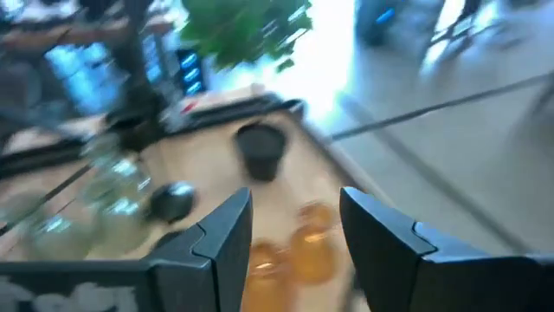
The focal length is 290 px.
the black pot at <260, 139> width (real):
8.9 cm.
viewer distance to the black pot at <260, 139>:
62.0 cm.
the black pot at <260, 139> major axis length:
13.0 cm.
